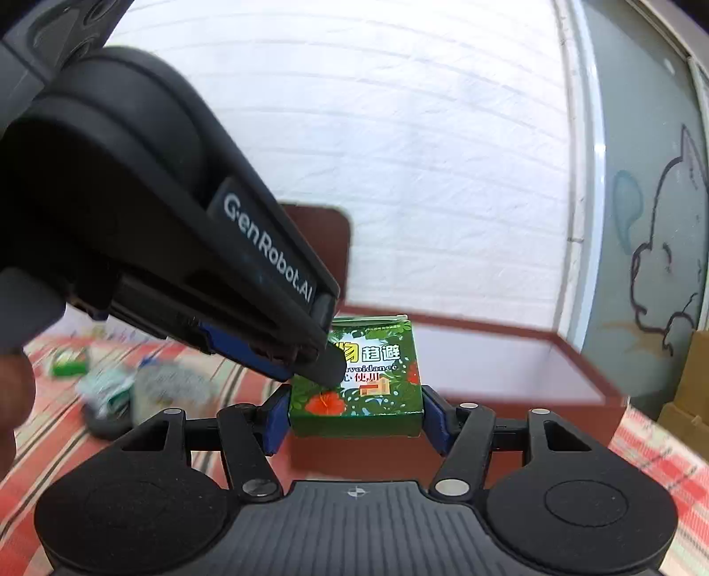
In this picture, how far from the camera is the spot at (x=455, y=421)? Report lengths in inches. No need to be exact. about 4 inches
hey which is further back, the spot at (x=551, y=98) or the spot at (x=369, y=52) the spot at (x=551, y=98)
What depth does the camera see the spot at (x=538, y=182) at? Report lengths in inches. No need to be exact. about 28 inches
